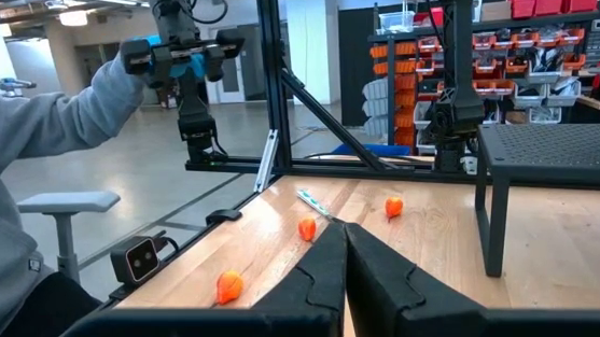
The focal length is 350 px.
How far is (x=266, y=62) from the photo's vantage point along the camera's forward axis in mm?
743

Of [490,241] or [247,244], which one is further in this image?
[247,244]

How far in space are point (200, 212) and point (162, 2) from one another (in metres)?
2.297

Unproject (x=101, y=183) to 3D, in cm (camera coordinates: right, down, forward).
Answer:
(-203.8, 15.7, 359.9)

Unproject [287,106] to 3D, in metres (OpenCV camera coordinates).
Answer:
(-0.029, -0.139, 0.785)

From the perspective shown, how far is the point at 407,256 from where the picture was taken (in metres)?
0.451

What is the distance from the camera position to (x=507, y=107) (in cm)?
202.3

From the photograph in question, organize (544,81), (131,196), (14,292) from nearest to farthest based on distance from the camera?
(14,292)
(544,81)
(131,196)

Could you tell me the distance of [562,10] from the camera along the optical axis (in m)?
1.805

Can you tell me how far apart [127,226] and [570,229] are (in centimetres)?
271.7

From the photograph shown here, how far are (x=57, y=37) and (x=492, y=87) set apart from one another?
17.771ft

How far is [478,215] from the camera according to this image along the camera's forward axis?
536mm

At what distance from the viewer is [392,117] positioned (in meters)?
2.625

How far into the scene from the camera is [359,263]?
8.1cm

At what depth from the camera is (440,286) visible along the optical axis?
64 millimetres

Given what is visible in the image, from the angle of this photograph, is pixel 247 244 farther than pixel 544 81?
No

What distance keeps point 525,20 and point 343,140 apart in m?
1.732

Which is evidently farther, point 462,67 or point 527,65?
point 527,65

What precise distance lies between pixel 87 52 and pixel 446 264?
5884mm

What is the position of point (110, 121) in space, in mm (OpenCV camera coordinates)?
(-355, -88, 658)

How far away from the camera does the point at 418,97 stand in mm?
2363

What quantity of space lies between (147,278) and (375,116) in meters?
2.514

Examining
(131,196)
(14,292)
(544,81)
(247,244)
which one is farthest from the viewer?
(131,196)
